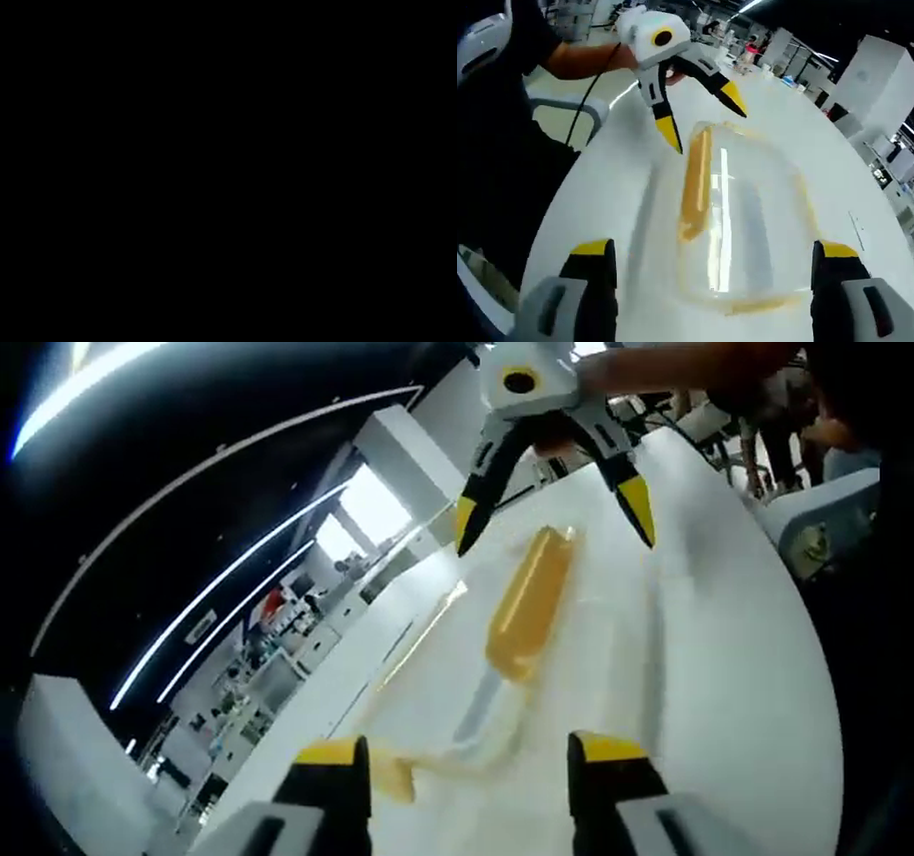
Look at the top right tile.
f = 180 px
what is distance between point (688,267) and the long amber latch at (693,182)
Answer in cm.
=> 9.3 cm
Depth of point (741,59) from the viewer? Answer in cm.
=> 80.2 cm
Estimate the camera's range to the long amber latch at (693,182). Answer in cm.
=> 13.9 cm
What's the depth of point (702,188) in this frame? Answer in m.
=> 0.131 m
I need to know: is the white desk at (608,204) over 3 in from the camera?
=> yes
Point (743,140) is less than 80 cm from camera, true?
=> yes
